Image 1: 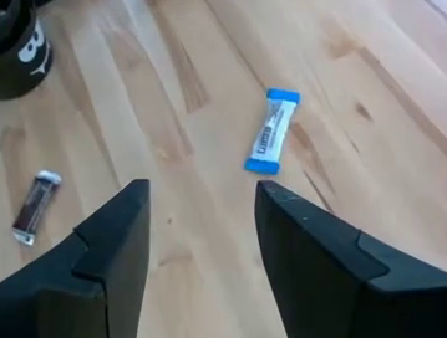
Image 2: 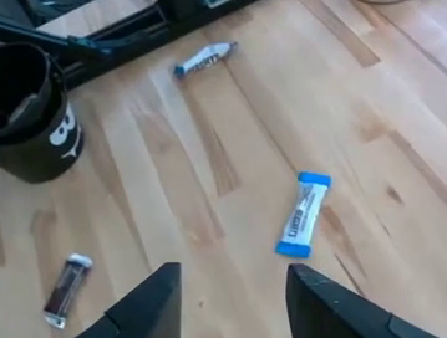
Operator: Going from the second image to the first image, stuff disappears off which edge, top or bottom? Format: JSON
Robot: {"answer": "top"}
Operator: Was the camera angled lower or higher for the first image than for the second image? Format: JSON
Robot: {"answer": "lower"}
